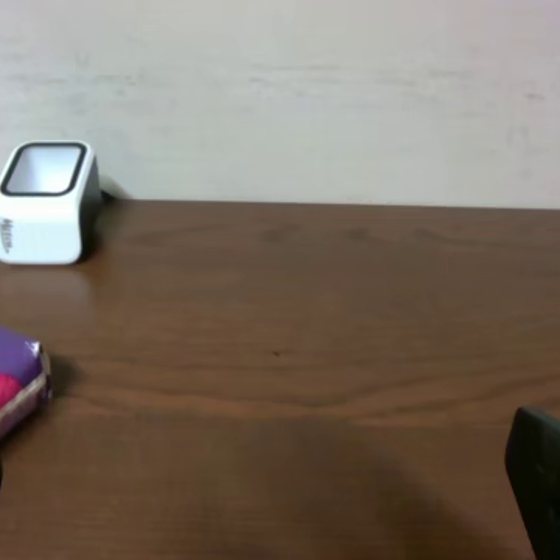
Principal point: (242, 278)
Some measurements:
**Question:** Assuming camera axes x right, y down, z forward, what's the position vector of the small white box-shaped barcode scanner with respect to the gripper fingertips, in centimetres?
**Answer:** [-18.0, -10.5, 36.7]

